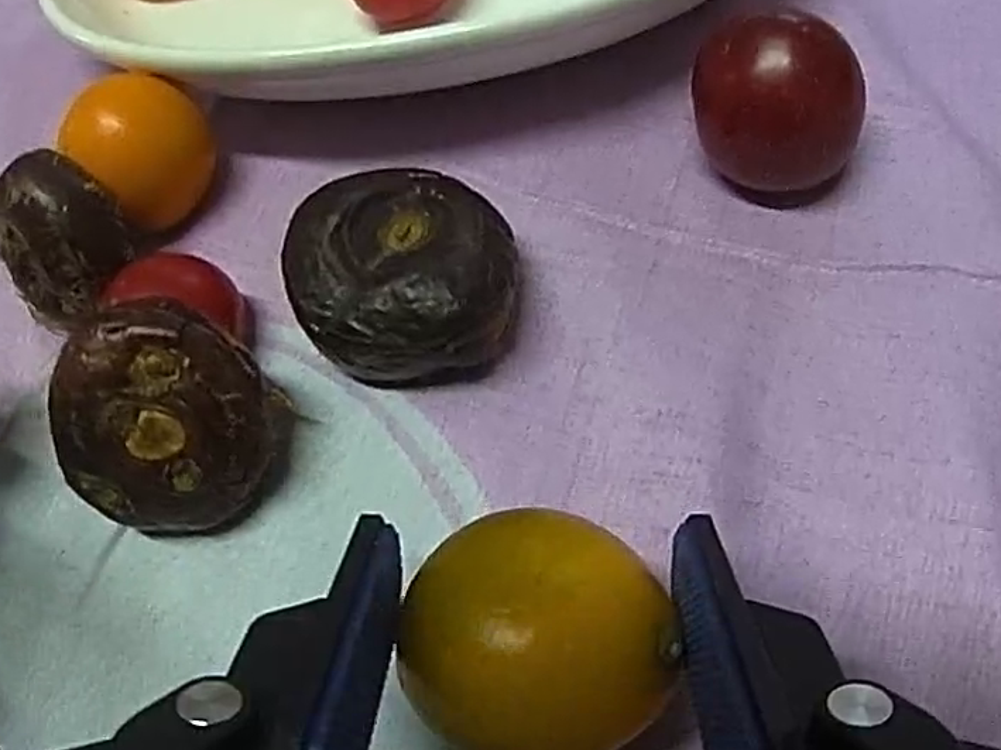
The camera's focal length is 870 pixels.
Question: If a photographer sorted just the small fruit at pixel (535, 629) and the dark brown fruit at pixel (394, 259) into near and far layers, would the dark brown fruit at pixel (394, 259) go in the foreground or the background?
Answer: the background

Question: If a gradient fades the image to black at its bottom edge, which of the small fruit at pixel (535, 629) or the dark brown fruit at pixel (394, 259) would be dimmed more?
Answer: the small fruit

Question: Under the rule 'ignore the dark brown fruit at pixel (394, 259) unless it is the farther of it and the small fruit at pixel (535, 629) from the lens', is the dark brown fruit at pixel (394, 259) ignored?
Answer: no

